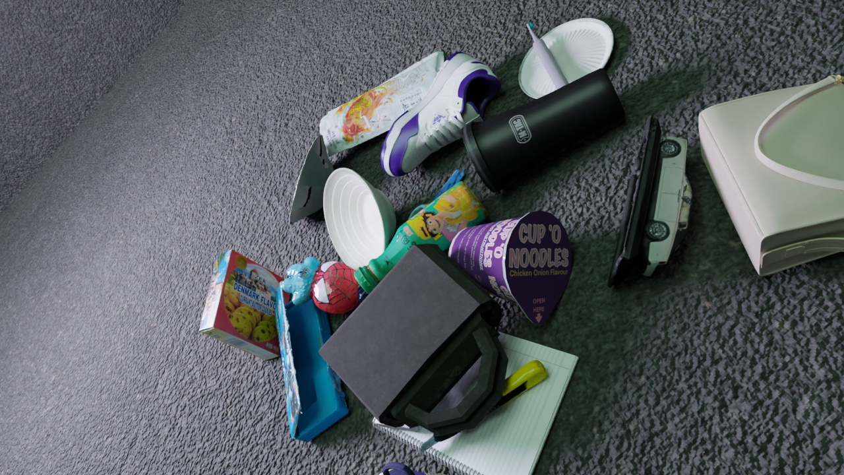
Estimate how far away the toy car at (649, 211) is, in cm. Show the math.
Edge pixels: (653, 117), (617, 285)
Actual size: about 20.0 cm
Apparent size = sqrt((653 - 617)^2 + (285 - 117)^2) = 172 px
Focal length: about 610 px
Distance from the camera = focal length * actual size / apparent size = 610 * 20.0 / 172 = 70.9 cm
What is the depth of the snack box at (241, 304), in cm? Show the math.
Edge pixels: (241, 254), (241, 349)
Actual size: about 16.1 cm
Apparent size = 349 - 254 = 95 px
Distance from the camera = focal length * actual size / apparent size = 610 * 16.1 / 95 = 103.4 cm
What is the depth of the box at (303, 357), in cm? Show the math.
Edge pixels: (281, 287), (301, 440)
Actual size: about 23.9 cm
Apparent size = sqrt((301 - 281)^2 + (440 - 287)^2) = 154 px
Distance from the camera = focal length * actual size / apparent size = 610 * 23.9 / 154 = 94.7 cm
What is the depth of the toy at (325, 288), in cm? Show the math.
Edge pixels: (281, 282), (358, 301)
Actual size: about 12.7 cm
Apparent size = sqrt((358 - 281)^2 + (301 - 282)^2) = 79 px
Distance from the camera = focal length * actual size / apparent size = 610 * 12.7 / 79 = 98.1 cm
